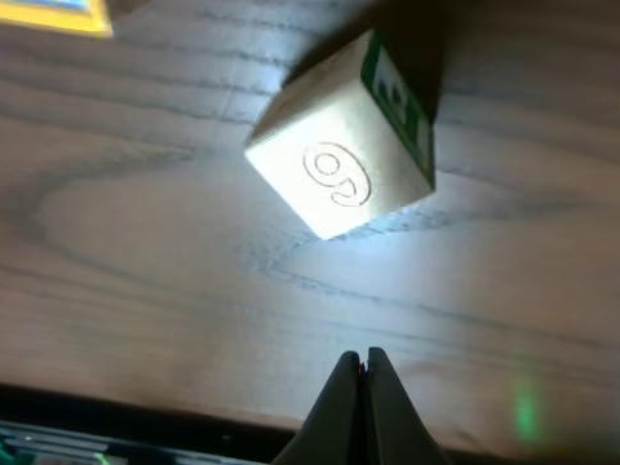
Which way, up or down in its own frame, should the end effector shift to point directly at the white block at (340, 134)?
Up.
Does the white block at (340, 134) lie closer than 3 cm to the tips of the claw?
No.
